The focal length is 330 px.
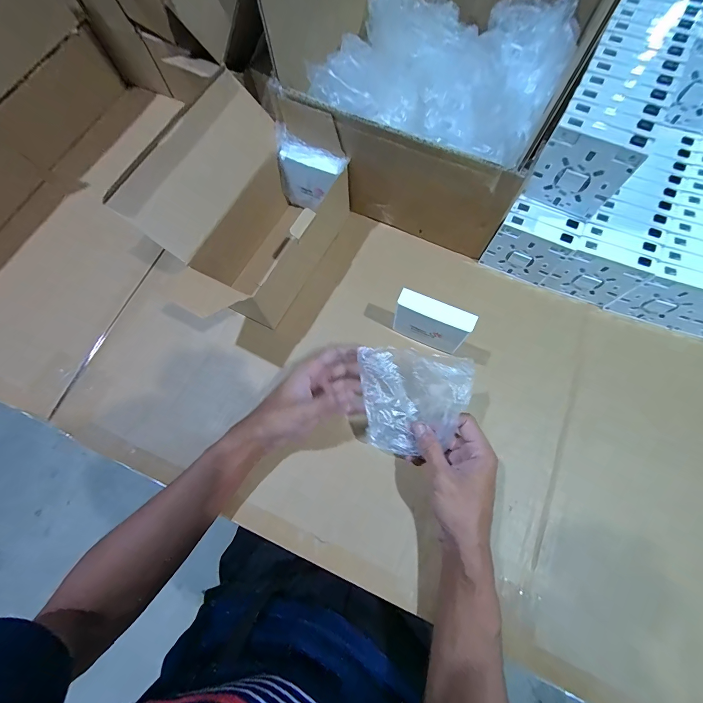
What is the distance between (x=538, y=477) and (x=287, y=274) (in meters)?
0.401

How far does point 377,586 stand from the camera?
36.4cm

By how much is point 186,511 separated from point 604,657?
44.8cm

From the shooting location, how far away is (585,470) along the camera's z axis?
39.3 centimetres

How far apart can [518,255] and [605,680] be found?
46.2 cm

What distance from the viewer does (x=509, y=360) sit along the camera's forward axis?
424 millimetres

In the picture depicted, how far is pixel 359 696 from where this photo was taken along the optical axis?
0.323 metres

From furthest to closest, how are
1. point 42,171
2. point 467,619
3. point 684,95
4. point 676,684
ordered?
point 42,171
point 684,95
point 676,684
point 467,619

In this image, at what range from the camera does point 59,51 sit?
492mm

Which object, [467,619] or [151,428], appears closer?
[467,619]

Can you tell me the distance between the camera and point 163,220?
34.7 cm

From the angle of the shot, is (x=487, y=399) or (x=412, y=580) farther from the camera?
(x=487, y=399)

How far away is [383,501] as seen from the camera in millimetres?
385

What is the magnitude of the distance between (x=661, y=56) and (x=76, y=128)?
0.797 m

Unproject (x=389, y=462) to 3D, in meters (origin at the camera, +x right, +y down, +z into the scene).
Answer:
(0.045, 0.132, 0.393)

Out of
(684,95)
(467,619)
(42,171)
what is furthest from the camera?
(42,171)

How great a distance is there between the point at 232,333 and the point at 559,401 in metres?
0.429

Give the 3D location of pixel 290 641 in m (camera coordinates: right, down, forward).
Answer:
(-0.064, 0.308, 0.350)

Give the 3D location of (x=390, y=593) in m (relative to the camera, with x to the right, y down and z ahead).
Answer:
(0.042, 0.263, 0.359)

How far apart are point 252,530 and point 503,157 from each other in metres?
0.508

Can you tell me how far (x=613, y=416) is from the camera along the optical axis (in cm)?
40.8

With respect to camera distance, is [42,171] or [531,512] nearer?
[531,512]

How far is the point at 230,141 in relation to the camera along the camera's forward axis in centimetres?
38.4
